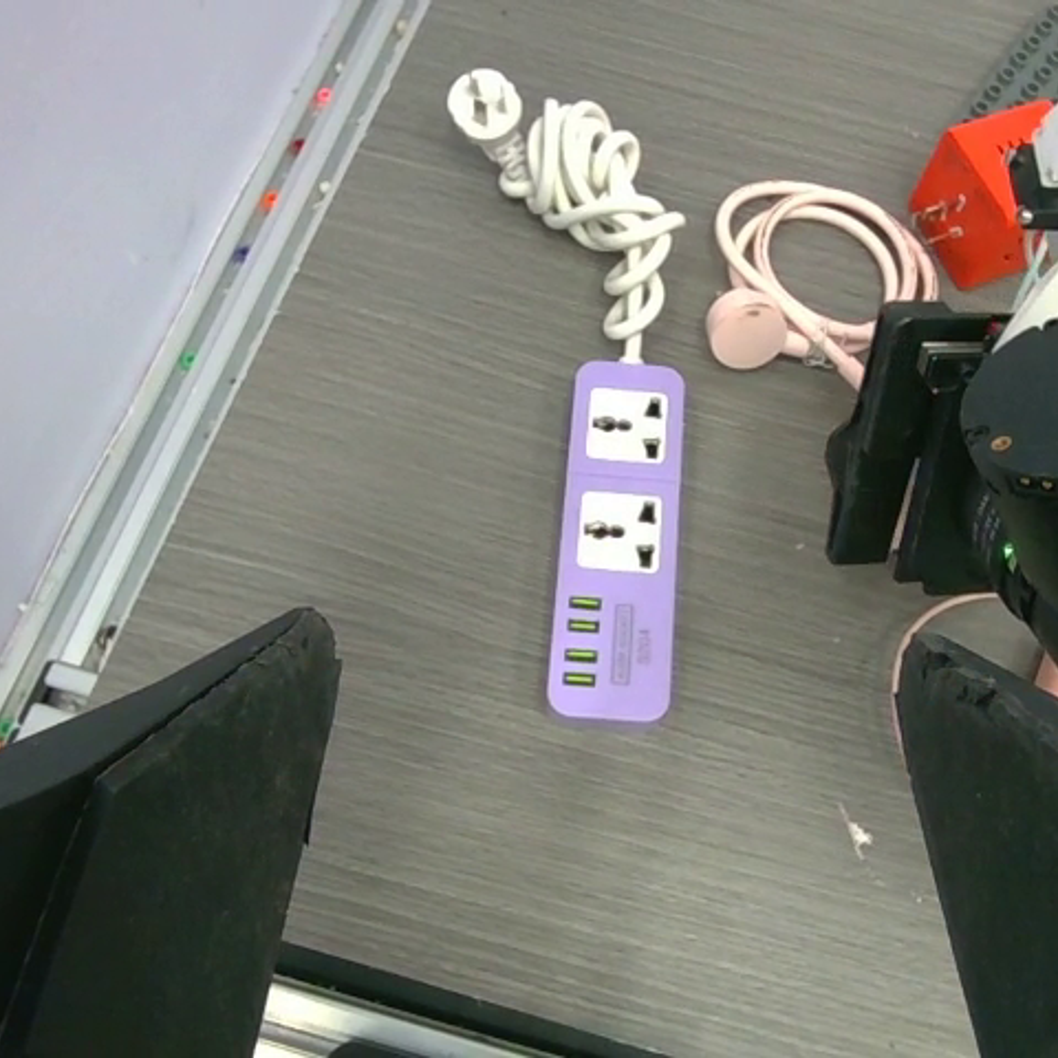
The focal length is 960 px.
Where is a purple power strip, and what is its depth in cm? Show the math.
Location: (616, 583)
Edges: (608, 718), (626, 364)
Apparent size = √((626 - 608)² + (718 - 364)²) = 354 px
Real size ≈ 15.6 cm
Depth = focal length × real size / apparent size = 960 × 15.6 / 354 = 42.3 cm
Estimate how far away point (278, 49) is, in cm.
52.3
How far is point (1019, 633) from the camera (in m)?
0.432
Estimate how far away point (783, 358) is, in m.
0.471
